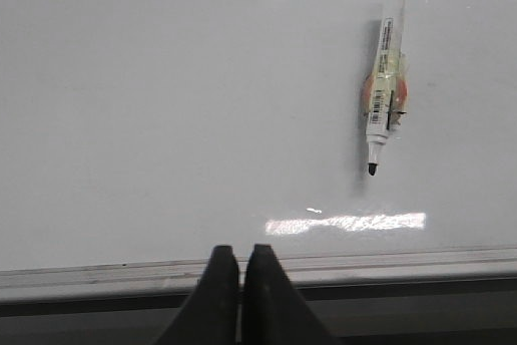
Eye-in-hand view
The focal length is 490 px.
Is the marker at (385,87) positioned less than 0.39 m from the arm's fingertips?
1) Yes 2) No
1)
